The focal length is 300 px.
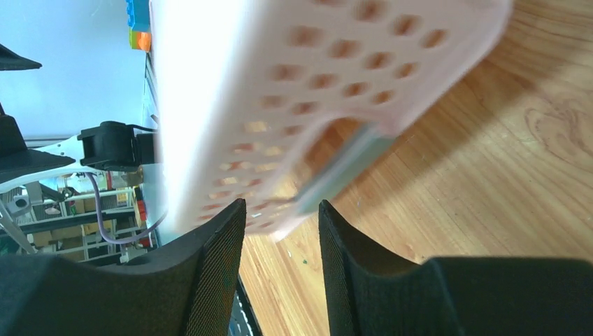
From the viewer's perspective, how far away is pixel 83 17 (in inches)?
25.56

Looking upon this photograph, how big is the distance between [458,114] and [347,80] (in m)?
0.076

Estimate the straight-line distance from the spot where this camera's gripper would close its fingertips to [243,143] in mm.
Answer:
37

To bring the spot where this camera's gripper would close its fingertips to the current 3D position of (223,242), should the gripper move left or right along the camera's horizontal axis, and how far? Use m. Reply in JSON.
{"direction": "left", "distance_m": 0.017}

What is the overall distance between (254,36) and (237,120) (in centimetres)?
3.8

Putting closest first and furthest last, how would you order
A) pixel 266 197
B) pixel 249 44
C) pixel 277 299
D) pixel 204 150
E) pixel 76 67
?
pixel 249 44 → pixel 204 150 → pixel 266 197 → pixel 277 299 → pixel 76 67

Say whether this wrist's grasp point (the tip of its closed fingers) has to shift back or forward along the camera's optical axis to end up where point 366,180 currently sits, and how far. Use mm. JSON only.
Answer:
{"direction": "forward", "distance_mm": 58}

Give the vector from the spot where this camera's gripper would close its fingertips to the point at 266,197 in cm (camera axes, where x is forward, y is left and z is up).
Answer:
(3.9, 1.1, 0.0)

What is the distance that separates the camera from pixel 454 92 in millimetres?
153

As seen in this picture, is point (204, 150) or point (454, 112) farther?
point (454, 112)

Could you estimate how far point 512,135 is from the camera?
13.4 cm

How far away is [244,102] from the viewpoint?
110mm

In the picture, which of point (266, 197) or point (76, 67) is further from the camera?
point (76, 67)

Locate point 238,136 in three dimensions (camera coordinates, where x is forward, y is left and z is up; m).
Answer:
(0.127, 0.023, 0.013)

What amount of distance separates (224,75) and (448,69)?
0.092 m

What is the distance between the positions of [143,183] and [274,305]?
85.6 centimetres

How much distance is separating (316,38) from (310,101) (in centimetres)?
3.0

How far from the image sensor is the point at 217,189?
162mm

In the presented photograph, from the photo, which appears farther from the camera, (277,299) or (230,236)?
(277,299)

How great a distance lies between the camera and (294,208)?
22.4 cm

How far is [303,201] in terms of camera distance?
222mm

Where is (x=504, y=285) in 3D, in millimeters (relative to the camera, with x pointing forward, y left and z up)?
(32, -23, -13)

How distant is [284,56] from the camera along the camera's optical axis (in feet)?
0.310

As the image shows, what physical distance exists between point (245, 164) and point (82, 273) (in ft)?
0.364

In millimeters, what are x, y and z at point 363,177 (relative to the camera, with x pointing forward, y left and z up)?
(209, -48, -8)

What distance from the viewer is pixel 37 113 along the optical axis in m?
0.752

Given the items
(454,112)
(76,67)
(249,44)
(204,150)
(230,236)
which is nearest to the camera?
(249,44)
